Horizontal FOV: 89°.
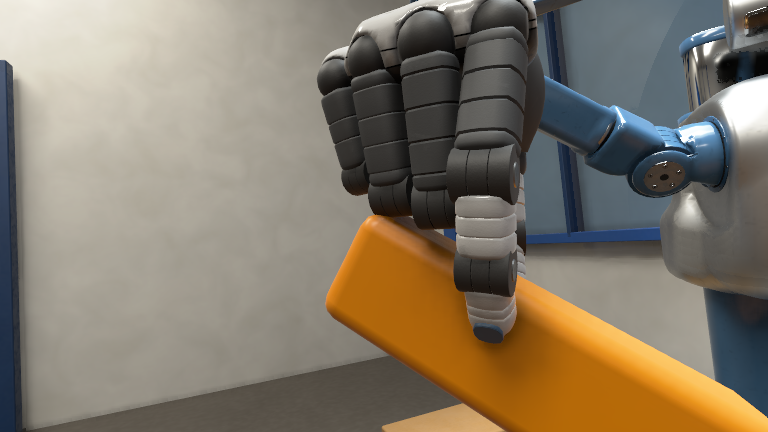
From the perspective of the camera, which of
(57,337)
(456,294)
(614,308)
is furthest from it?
(57,337)

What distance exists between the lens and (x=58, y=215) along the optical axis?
2.784 m

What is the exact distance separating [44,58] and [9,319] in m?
1.839

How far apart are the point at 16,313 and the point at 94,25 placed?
2142 millimetres

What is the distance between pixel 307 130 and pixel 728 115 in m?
3.168

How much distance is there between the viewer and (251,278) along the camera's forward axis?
3.235m

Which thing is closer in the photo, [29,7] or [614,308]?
[614,308]

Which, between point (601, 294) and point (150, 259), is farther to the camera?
point (150, 259)

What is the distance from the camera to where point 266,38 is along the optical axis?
136.00 inches

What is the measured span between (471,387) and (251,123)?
349.0 centimetres

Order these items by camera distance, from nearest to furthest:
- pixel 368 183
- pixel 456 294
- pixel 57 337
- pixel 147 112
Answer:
pixel 456 294 < pixel 368 183 < pixel 57 337 < pixel 147 112

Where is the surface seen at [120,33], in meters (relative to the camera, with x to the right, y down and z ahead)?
(-2.045, -1.417, 3.029)

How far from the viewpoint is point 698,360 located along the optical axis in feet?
5.811

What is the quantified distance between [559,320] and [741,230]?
2.522ft

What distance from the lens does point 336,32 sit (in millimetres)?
3711

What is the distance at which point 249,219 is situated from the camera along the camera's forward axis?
3.269m

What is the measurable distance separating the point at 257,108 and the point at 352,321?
11.482 feet

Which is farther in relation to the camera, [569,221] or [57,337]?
[57,337]

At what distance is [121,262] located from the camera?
2902 millimetres

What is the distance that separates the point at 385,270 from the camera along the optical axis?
185 millimetres

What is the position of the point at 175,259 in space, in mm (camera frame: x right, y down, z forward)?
(-1623, 339, 3038)

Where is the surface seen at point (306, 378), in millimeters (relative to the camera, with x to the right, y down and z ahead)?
(-634, 1329, 3193)

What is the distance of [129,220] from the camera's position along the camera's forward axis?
2945 mm
